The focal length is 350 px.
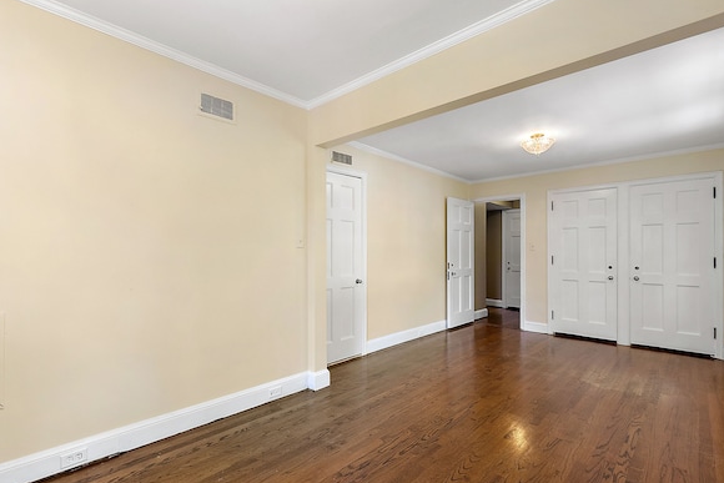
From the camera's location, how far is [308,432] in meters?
2.61

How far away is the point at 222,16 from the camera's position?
2.15 m

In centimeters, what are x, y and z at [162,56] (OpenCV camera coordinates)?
(-143, -133, 252)

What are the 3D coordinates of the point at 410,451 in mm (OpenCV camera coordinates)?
(324, 1402, 2355)

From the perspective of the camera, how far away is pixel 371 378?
12.1 feet

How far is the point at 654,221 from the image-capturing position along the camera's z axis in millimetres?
4726

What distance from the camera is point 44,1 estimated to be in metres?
2.05

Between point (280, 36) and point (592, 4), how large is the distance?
6.08 feet

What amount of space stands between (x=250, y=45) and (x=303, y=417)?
2.84m

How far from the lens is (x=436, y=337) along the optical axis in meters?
5.39

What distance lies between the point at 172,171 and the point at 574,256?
5539mm

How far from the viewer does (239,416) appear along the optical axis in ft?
9.40

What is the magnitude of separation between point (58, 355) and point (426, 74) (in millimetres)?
2973

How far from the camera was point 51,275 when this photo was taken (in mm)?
2110

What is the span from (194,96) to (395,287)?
11.2 ft

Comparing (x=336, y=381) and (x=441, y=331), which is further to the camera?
(x=441, y=331)

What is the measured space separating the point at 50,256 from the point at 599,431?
388cm

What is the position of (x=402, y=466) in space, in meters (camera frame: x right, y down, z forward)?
(0.25, 1.40, 2.19)

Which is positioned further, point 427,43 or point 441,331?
point 441,331

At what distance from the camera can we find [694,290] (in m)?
4.44

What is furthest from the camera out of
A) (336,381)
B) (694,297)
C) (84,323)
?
(694,297)

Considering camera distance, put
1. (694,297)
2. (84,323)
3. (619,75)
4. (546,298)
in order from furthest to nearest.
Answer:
(546,298), (694,297), (619,75), (84,323)
